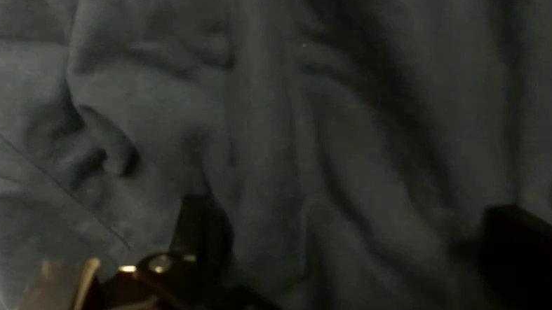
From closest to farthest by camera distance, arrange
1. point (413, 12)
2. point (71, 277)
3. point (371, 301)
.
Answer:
point (71, 277)
point (413, 12)
point (371, 301)

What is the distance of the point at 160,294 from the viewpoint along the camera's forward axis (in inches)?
4.08

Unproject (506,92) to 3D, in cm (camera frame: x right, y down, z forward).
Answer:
(6.3, -1.7, 14.4)

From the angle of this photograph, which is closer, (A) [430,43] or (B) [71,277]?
(B) [71,277]

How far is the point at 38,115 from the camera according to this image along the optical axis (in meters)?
0.167

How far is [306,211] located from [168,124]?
0.051m

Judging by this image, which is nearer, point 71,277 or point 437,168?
point 71,277

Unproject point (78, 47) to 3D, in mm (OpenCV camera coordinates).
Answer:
(-61, -33, 157)

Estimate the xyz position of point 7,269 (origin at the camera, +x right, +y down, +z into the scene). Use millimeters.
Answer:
(-93, 40, 175)

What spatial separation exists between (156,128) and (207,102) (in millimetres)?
18

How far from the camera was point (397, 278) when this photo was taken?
6.33 inches

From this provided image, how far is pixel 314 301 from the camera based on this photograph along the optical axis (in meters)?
0.166

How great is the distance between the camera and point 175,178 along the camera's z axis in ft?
0.549

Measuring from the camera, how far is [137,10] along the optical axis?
0.503 feet

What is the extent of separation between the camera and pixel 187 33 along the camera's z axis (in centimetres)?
15.8

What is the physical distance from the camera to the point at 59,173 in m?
0.173

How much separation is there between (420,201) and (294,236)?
0.040 meters

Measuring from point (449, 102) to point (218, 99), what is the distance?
0.223 feet

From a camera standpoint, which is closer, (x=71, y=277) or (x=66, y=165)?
(x=71, y=277)

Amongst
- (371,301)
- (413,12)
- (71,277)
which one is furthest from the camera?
(371,301)

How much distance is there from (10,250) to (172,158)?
6.7cm

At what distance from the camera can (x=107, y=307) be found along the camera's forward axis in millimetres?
108

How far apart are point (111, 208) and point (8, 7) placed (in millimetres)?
73
